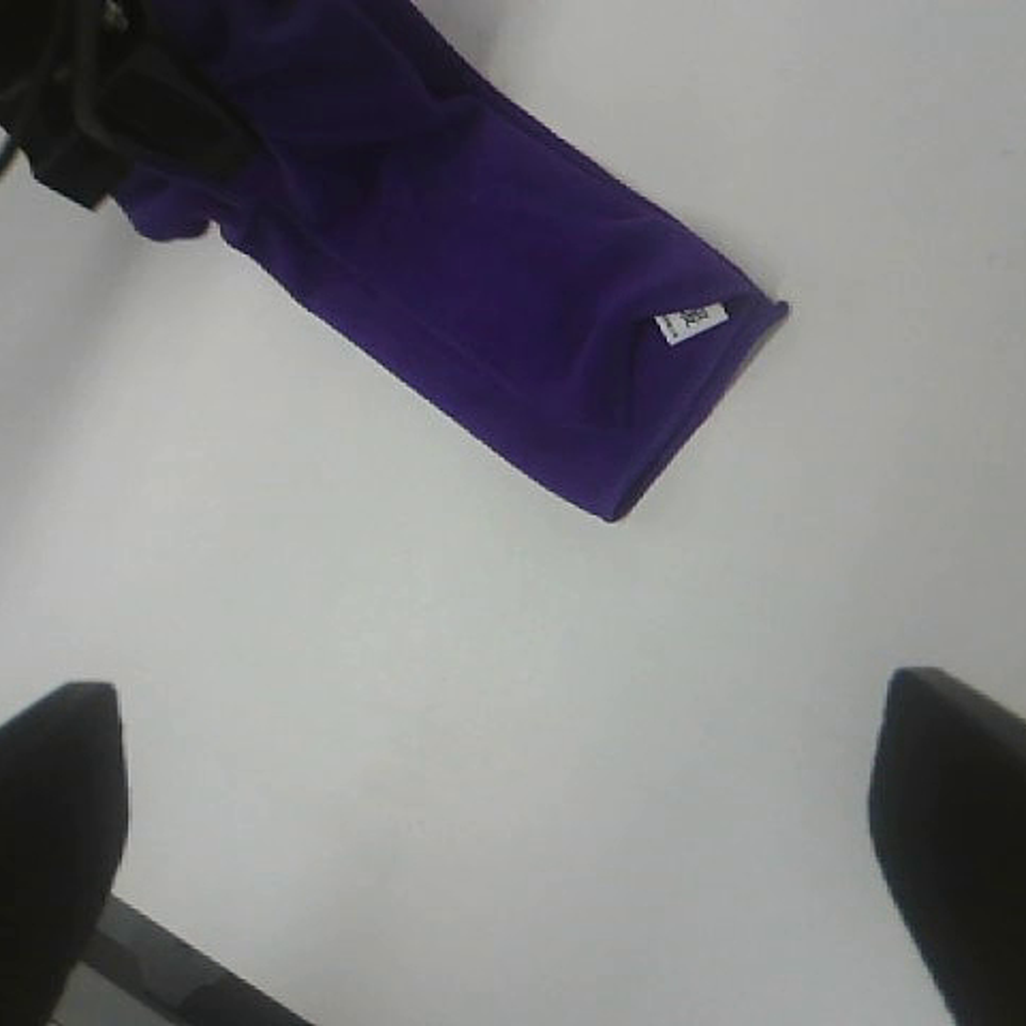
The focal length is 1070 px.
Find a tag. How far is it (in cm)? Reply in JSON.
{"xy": [680, 325], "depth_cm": 39.8}
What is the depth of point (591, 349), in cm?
41.0
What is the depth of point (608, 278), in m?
0.410
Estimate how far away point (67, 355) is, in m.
0.514
